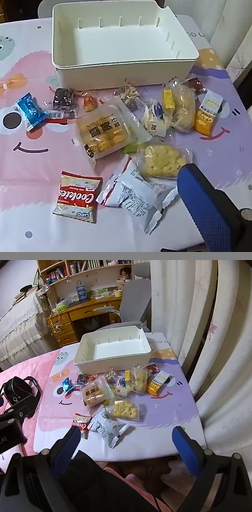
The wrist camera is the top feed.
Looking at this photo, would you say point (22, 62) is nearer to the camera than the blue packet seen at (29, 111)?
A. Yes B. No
B
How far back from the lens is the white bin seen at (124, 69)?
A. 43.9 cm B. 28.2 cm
A
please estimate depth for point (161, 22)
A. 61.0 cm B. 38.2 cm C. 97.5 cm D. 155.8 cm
A
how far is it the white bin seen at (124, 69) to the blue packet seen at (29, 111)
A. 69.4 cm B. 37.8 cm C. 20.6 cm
C
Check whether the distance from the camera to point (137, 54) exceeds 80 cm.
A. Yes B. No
B
